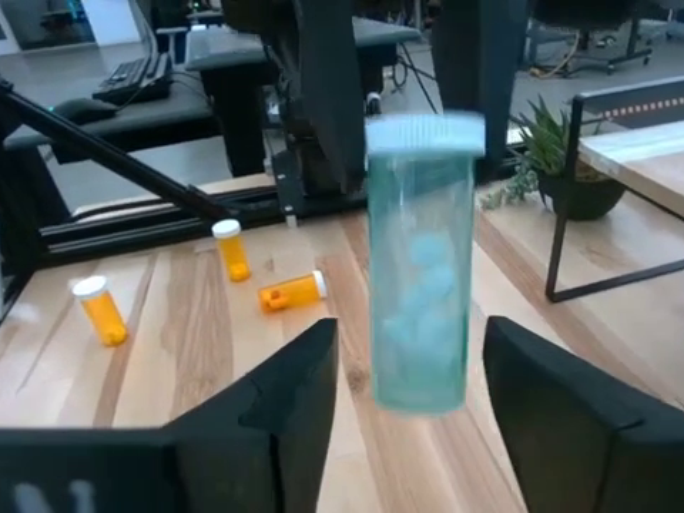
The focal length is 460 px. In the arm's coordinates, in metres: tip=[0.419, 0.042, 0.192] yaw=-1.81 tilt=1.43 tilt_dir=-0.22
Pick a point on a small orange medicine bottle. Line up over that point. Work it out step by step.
Small orange medicine bottle: at (93, 292)
Where the gripper would land: (413, 337)
Offset right in the picture ≈ -0.263 m
Offset up in the picture ≈ 0.239 m
Picture right, in the arm's axes = (cos(yaw), sin(yaw)) = (cos(-1.81), sin(-1.81)) = (-0.237, -0.972)
Picture up, in the arm's axes = (-sin(yaw), cos(yaw)) = (0.972, -0.237)
Move = offset right × picture right + offset up × picture up = -0.263 × (-0.237, -0.972) + 0.239 × (0.972, -0.237) = (0.295, 0.199) m
New position = tip + move = (0.419, 0.042) + (0.295, 0.199) = (0.714, 0.241) m
Length of the move = √(0.295² + 0.199²) = 0.356 m
Lined up already (within 0.02 m)? 0.356 ≥ 0.02, so no
